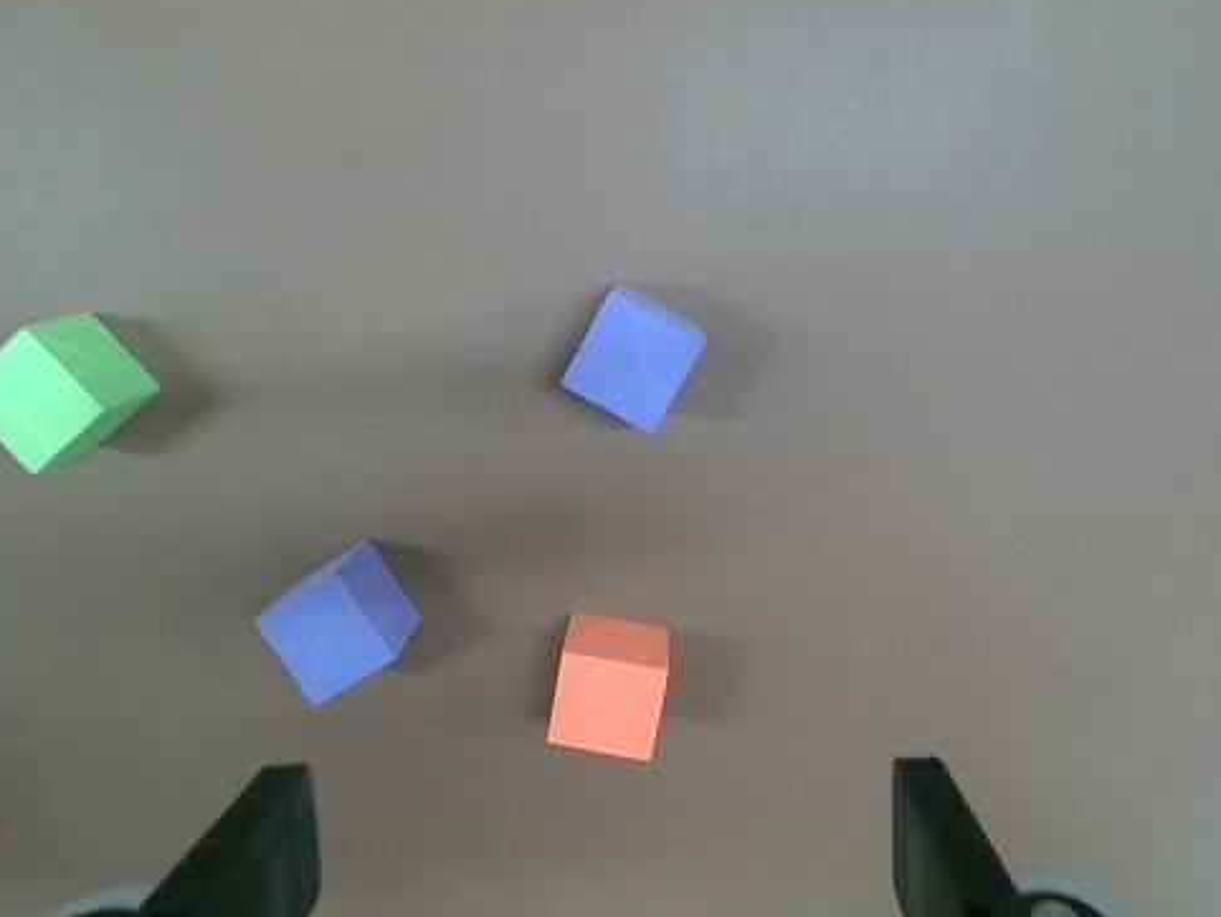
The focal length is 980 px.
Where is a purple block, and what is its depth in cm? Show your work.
Position in the image: (348, 616)
Endpoints: (285, 660), (398, 587)
Size in pixels = sqrt((398 - 285)^2 + (660 - 587)^2) = 135 px
Actual size ≈ 7.5 cm
Distance from the camera = focal length * actual size / size in pixels = 980 * 7.5 / 135 = 54.4 cm
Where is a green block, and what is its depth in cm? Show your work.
Position in the image: (62, 386)
Endpoints: (0, 441), (114, 337)
Size in pixels = sqrt((114 - 0)^2 + (441 - 337)^2) = 154 px
Actual size ≈ 8.2 cm
Distance from the camera = focal length * actual size / size in pixels = 980 * 8.2 / 154 = 52.2 cm
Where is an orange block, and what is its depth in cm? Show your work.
Position in the image: (619, 659)
Endpoints: (599, 750), (623, 620)
Size in pixels = sqrt((623 - 599)^2 + (750 - 620)^2) = 132 px
Actual size ≈ 7.7 cm
Distance from the camera = focal length * actual size / size in pixels = 980 * 7.7 / 132 = 57.2 cm
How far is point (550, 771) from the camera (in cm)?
64.2
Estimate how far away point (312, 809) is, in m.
0.158
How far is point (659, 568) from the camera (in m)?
0.610
